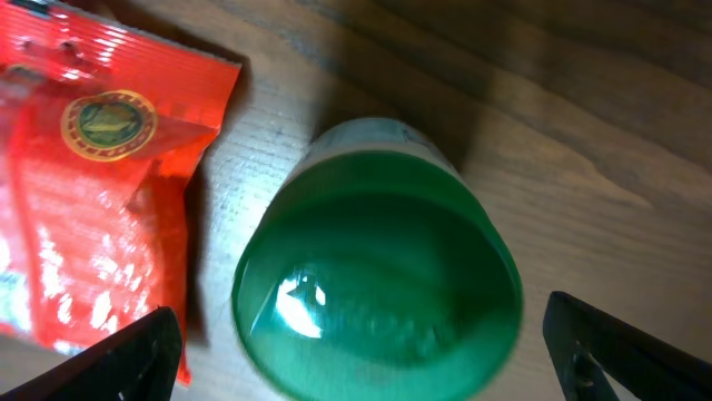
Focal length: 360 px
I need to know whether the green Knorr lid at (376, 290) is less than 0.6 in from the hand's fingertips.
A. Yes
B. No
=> B
